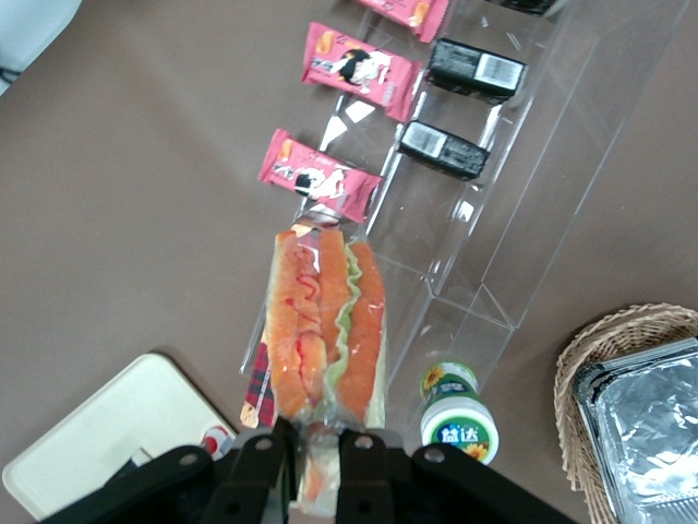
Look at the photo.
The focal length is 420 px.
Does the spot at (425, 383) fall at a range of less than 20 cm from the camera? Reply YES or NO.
NO
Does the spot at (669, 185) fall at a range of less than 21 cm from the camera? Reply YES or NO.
NO
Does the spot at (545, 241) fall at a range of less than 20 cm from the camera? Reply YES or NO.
NO
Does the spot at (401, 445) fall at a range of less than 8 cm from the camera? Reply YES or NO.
NO
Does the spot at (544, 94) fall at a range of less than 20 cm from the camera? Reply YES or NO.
NO
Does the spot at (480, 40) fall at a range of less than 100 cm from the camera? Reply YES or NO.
YES
